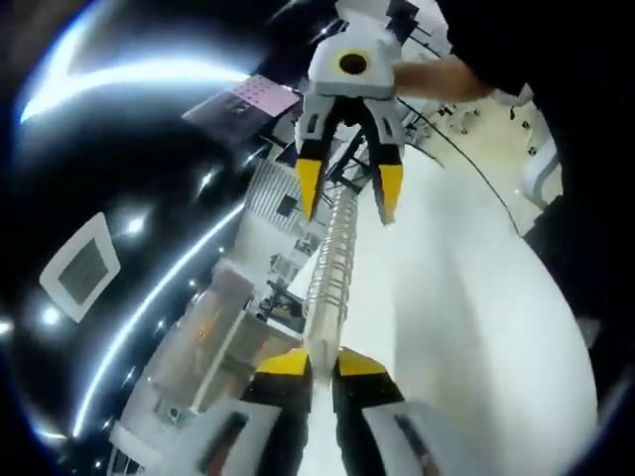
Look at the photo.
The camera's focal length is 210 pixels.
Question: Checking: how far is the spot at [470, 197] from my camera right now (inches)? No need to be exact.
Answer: around 7 inches

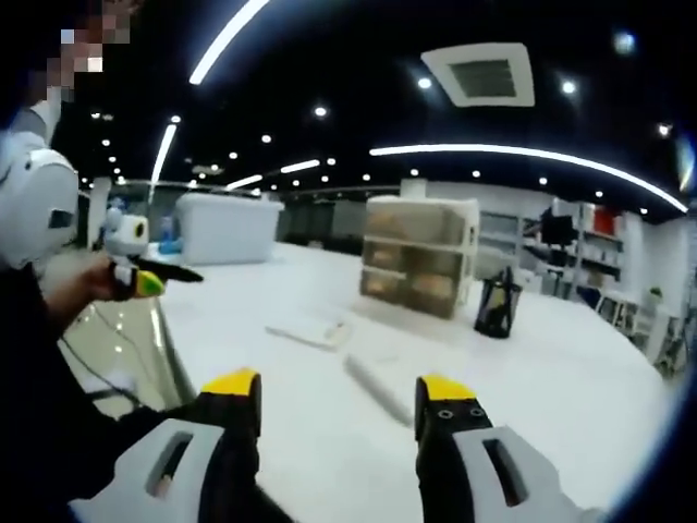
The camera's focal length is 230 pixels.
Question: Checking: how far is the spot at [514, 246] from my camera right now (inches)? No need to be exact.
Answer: around 152 inches

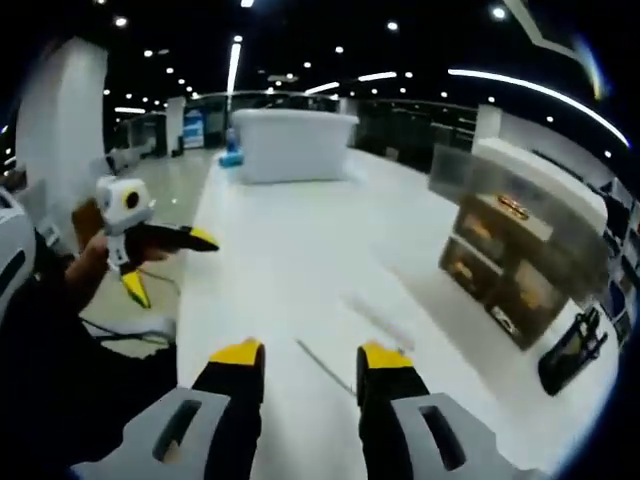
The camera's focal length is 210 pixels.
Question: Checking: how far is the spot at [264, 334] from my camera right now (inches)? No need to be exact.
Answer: around 8 inches

